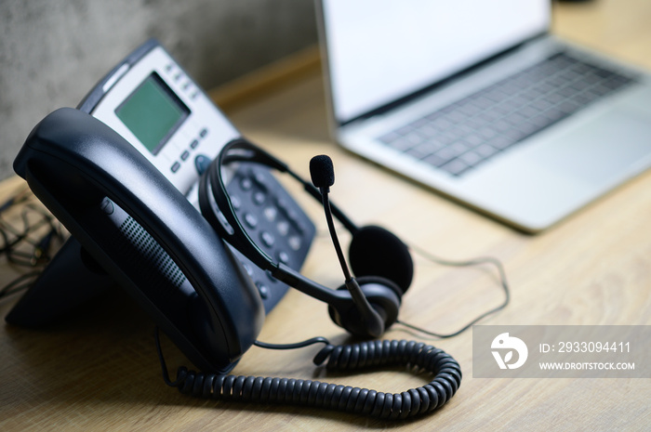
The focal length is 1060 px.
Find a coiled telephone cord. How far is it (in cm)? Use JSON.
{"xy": [332, 390], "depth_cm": 66.0}
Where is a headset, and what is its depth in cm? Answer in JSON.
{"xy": [365, 249], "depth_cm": 74.3}
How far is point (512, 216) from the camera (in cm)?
82.1
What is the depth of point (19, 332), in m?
0.740
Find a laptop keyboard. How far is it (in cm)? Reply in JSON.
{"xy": [504, 112], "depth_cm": 95.0}
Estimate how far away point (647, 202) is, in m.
0.837
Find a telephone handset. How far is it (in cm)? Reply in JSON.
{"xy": [157, 211], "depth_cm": 63.6}
